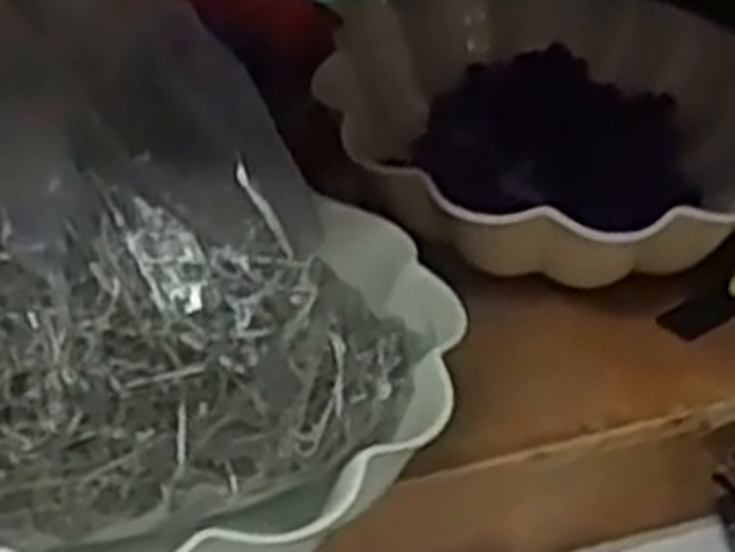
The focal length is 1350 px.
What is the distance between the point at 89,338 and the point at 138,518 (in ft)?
0.187

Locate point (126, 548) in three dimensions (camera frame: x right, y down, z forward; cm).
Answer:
(-7.3, 8.3, 41.8)

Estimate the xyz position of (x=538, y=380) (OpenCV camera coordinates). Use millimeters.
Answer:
(68, 41, 531)

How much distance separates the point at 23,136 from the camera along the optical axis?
42.6 centimetres

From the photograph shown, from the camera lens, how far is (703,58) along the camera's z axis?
655mm

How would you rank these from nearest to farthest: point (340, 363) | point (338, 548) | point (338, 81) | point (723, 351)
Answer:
1. point (340, 363)
2. point (338, 548)
3. point (723, 351)
4. point (338, 81)

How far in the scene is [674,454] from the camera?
0.522 meters

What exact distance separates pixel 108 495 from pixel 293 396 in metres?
0.061

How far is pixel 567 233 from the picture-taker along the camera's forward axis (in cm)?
52.4

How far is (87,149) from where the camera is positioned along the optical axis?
1.399 ft

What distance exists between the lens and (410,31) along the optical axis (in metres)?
0.661

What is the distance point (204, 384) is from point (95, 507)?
4.7cm

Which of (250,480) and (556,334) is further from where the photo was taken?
(556,334)

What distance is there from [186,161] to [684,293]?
0.246 m

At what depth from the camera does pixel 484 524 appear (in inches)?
19.76

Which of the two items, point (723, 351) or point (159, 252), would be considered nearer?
point (159, 252)

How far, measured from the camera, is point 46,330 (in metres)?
0.395

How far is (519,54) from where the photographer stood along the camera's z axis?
698 millimetres

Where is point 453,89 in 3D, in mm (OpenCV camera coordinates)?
(43, -93, 669)

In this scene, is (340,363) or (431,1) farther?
(431,1)

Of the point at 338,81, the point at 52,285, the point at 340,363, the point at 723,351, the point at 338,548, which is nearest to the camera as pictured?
the point at 52,285

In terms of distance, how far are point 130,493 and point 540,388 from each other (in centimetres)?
18.4

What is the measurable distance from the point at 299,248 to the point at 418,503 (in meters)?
0.118
